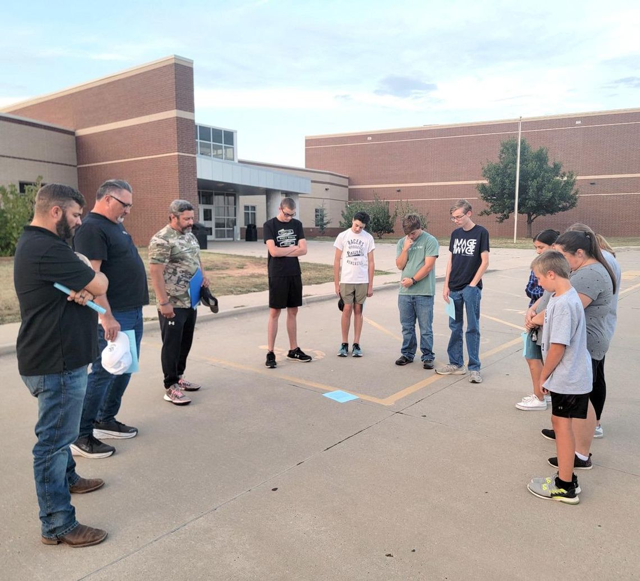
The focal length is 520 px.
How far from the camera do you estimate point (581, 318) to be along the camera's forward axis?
3.29 m

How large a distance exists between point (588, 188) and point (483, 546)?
49.8m

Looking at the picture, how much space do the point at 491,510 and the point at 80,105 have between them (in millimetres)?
31666

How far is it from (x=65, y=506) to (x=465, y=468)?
8.52ft

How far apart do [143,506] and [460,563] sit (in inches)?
74.9

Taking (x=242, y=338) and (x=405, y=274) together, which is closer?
(x=405, y=274)

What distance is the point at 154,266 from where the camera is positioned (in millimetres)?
4793

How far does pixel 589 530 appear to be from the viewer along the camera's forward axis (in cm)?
300

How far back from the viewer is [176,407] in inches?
198

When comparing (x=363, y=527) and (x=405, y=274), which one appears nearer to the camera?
(x=363, y=527)

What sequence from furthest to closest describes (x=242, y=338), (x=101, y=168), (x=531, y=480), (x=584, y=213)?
(x=584, y=213) → (x=101, y=168) → (x=242, y=338) → (x=531, y=480)

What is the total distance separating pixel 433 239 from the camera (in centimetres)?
645

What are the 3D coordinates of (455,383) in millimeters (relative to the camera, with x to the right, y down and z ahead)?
(1501, 1032, 5773)

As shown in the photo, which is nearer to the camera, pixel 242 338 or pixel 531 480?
pixel 531 480

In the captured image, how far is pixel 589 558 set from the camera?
2727 mm

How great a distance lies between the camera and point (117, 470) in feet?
12.3

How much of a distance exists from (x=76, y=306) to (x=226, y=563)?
1.57 m

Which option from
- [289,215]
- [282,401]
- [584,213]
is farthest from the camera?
[584,213]

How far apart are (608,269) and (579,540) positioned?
1866mm

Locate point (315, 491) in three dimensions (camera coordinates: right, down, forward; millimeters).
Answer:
(-28, 1315, 3412)

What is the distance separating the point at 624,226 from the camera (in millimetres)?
45094

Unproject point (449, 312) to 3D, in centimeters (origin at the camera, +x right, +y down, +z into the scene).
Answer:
(147, 26, 593)

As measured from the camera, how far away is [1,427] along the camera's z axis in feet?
14.8
